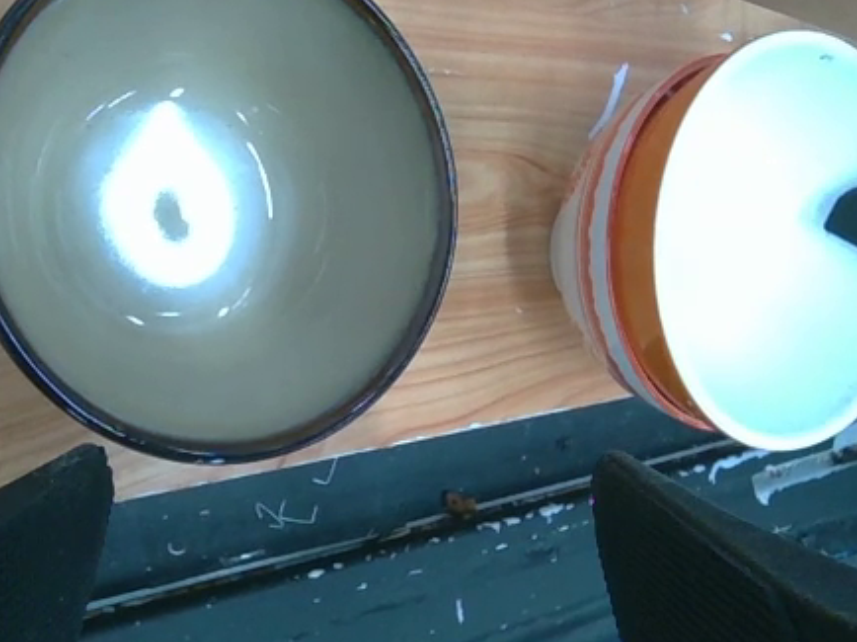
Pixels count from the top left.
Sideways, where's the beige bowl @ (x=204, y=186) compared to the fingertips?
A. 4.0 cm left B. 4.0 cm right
A.
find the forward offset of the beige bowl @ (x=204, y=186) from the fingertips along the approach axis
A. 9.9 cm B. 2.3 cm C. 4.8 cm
A.
